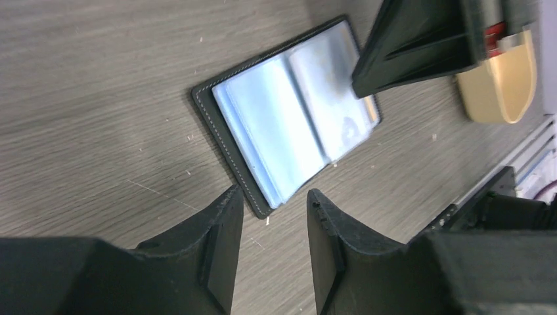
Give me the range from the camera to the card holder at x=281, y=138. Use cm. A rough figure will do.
21 centimetres
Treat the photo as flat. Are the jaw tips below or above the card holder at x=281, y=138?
below
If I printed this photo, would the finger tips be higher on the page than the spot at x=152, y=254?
yep
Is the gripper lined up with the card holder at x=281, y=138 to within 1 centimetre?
nope
